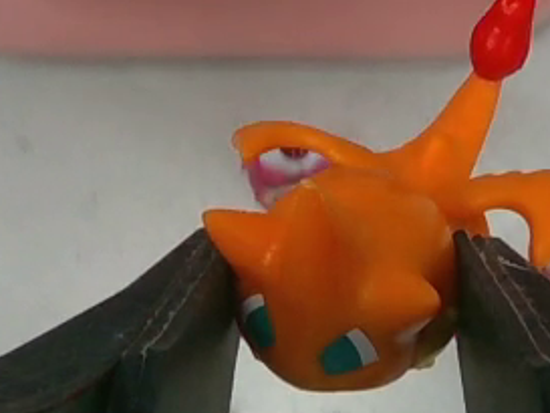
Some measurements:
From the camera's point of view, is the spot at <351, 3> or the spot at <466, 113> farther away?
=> The spot at <351, 3>
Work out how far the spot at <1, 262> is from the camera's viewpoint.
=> ~43.8 centimetres
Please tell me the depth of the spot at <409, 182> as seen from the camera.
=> ~15.9 centimetres
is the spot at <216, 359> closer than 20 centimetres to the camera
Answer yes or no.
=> Yes
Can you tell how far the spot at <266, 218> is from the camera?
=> ~13.0 centimetres
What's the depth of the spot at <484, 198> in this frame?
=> ~14.6 centimetres
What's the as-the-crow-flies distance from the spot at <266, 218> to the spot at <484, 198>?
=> ~4.4 centimetres
